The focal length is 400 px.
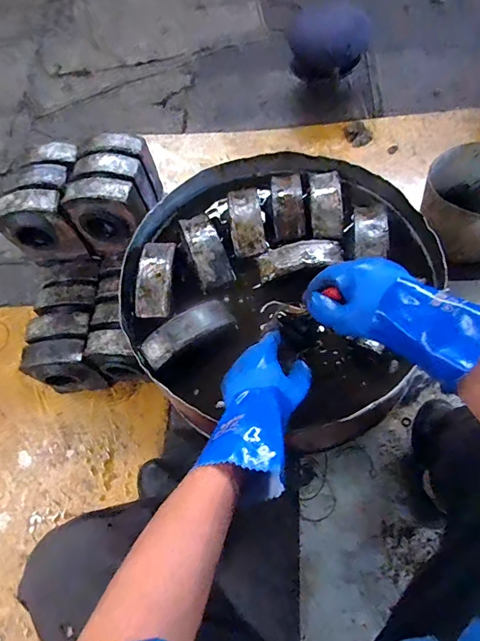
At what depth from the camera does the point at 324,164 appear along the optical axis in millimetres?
852

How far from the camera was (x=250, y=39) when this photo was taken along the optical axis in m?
1.867

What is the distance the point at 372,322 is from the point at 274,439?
165 mm

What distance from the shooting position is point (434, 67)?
1.577 meters

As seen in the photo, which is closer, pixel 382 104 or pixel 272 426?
pixel 272 426

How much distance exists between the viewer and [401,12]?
1888 millimetres

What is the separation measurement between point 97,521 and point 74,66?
2.043 meters

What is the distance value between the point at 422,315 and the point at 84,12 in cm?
241.4

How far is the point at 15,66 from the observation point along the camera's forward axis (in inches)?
77.26

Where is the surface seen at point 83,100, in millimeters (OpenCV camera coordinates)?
(-638, -897, 1776)

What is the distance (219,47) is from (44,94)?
30.41 inches

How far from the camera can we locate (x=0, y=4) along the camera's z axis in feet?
7.365

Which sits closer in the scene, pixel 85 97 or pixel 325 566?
pixel 325 566

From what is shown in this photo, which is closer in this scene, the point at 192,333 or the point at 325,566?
the point at 192,333

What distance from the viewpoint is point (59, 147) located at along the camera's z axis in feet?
3.366

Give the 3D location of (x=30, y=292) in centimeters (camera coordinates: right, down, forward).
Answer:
(-66.9, -8.6, 135.7)

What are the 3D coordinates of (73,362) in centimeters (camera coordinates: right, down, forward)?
(-39.5, 10.4, 98.6)

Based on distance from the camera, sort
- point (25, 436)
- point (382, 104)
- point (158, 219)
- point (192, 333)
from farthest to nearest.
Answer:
1. point (382, 104)
2. point (25, 436)
3. point (158, 219)
4. point (192, 333)

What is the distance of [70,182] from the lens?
0.961 metres

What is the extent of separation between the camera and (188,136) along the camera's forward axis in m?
1.546

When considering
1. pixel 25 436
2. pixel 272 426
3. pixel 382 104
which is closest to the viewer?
pixel 272 426

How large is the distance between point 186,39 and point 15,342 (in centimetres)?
145.6

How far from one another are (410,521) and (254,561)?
35.1 centimetres
